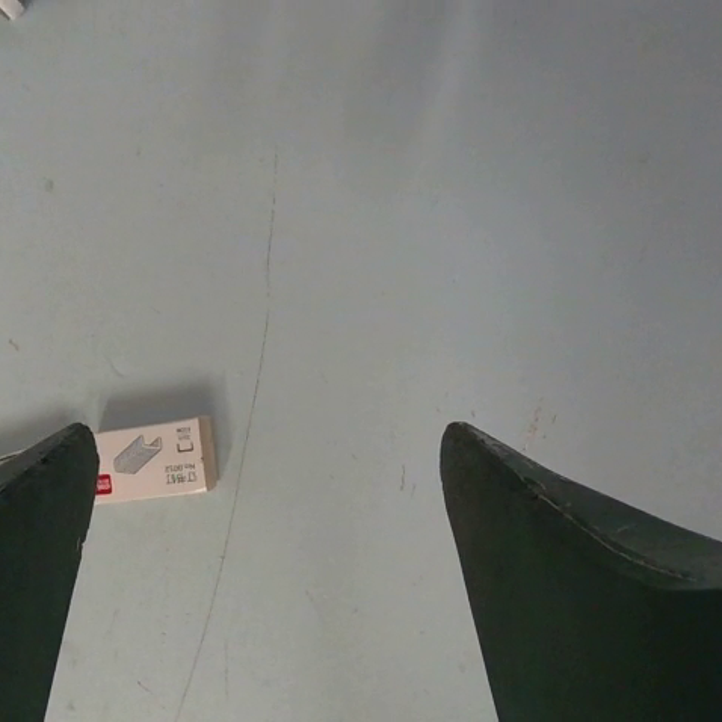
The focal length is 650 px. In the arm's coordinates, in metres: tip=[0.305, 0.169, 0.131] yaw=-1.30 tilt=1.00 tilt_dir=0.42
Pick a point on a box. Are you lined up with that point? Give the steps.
Box: pixel (157, 464)
Spot straight below the gripper: (339, 432)
Error right in the picture ≈ -0.073 m
Error up in the picture ≈ -0.012 m
Picture right, in the arm's axes = (cos(yaw), sin(yaw)) = (cos(-1.30), sin(-1.30)) = (0.267, -0.964)
Picture up, in the arm's axes = (-sin(yaw), cos(yaw)) = (0.964, 0.267)
Move = error right × picture right + error up × picture up = -0.073 × (0.267, -0.964) + (-0.012) × (0.964, 0.267) = (-0.031, 0.067) m
Target = tip + move = (0.305, 0.169) + (-0.031, 0.067) = (0.274, 0.236) m
Length of the move = √((-0.031)² + 0.067²) = 0.074 m
Lined up (within 0.02 m)? 0.074 ≥ 0.02, so no
